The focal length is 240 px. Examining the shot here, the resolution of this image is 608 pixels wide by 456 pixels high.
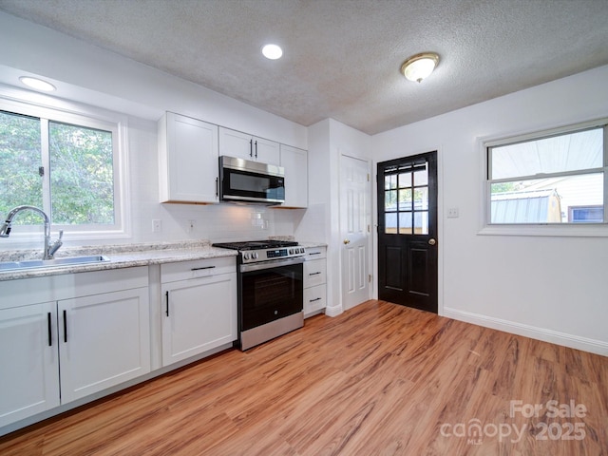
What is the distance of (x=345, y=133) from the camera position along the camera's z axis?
130 inches

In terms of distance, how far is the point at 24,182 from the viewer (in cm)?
187

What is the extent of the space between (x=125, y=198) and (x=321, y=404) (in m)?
2.38

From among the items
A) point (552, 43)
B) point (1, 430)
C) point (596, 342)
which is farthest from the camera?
point (596, 342)

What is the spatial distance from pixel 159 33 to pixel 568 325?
4232 mm

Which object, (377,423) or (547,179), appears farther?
(547,179)

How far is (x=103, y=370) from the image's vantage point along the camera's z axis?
161cm

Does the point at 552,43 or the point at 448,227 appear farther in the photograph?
the point at 448,227

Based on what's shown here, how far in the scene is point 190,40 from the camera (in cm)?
180

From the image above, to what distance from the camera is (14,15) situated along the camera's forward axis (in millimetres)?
1584

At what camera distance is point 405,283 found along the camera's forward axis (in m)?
3.38

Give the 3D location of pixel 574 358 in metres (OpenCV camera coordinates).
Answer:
(2.31, 1.12, 2.09)

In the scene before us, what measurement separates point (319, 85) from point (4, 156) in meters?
2.59

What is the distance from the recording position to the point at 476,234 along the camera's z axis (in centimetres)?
280

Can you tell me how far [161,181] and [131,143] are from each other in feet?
1.41

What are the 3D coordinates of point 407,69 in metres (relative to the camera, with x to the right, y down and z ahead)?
(0.88, -1.35, 2.08)

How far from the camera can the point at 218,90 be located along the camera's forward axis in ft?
8.14

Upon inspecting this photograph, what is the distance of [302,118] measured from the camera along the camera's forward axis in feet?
10.2

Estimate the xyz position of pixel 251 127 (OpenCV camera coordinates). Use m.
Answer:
(-0.60, -1.14, 2.77)

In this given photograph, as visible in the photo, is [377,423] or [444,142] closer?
[377,423]

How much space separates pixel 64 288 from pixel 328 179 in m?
2.59

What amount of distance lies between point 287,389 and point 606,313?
2.82 meters

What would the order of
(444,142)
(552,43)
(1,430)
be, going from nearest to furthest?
(1,430) < (552,43) < (444,142)
